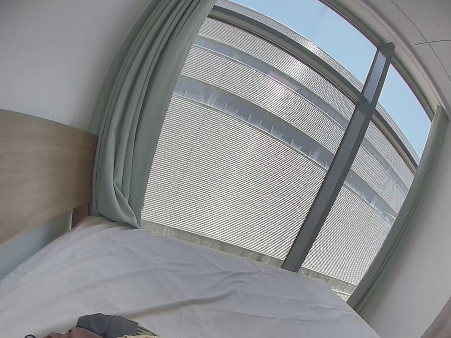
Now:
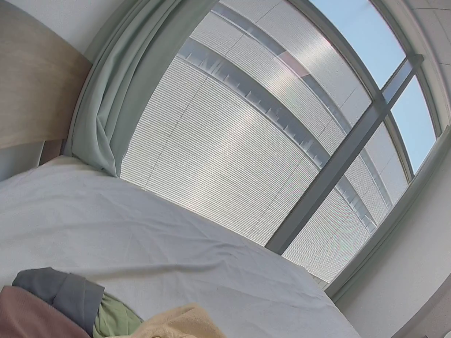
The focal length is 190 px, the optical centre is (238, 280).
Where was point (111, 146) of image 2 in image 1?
[129, 203]
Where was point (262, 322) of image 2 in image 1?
out of view
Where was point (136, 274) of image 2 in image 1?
[161, 310]
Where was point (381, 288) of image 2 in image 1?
[406, 286]
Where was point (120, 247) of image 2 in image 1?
[148, 291]
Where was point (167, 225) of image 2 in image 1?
[185, 265]
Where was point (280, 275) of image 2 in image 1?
[293, 292]
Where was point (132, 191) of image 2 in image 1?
[154, 239]
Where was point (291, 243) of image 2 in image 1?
[305, 258]
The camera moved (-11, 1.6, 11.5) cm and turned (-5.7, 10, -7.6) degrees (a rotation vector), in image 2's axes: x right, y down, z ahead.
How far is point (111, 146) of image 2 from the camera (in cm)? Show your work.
Match in image 1: (129, 203)
Lens distortion: too large to triangulate
Estimated depth ≈ 69.8 cm
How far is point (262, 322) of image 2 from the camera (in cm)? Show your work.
Match in image 1: out of view, so can't triangulate
Estimated depth ≈ 57.5 cm
